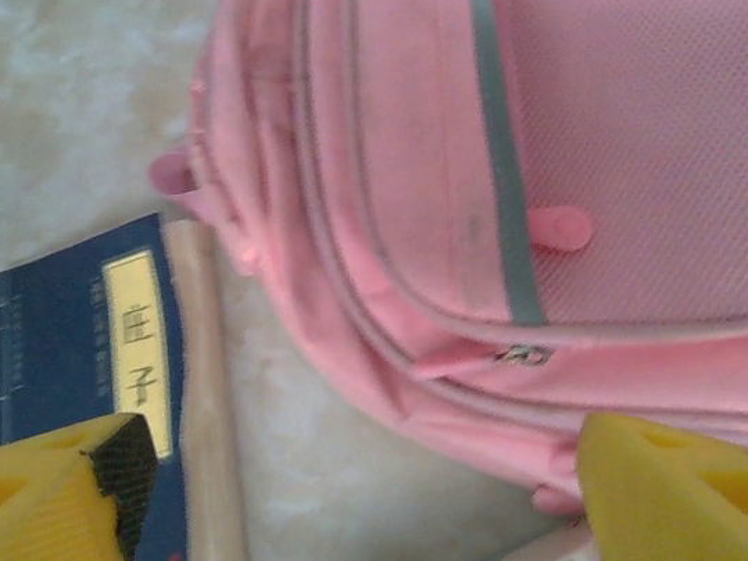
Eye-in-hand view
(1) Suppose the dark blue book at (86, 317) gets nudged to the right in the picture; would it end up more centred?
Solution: Yes.
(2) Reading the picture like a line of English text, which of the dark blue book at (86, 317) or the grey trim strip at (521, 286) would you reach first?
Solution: The dark blue book.
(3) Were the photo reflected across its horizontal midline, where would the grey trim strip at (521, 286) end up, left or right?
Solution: Right.
